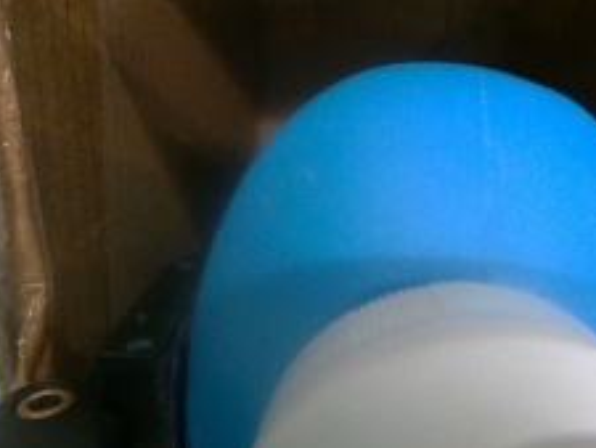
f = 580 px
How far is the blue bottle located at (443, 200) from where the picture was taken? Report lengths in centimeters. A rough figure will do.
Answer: 7 cm.
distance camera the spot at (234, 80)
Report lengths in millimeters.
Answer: 172 mm, roughly.
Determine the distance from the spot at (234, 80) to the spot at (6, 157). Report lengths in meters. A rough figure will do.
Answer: Best guess: 0.11 m.
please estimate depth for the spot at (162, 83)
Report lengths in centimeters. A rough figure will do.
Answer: Approximately 11 cm.
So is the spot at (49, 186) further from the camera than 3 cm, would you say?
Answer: yes
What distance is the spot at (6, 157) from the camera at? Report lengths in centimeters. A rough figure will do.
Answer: It's 7 cm away.
